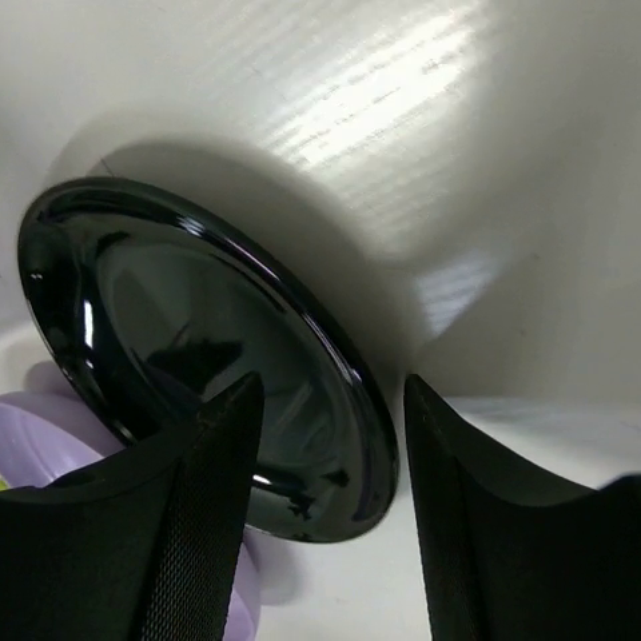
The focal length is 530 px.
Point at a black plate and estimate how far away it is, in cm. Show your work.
Location: (156, 301)
Opposite edges: (23, 222), (394, 490)
Apparent size = √((394 - 23)² + (490 - 222)²) = 458 px
Real size ≈ 14.0 cm
Distance from the camera = focal length × real size / apparent size = 530 × 14.0 / 458 = 16.2 cm
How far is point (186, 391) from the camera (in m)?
0.191
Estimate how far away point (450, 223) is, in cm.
11.4
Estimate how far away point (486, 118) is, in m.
0.097
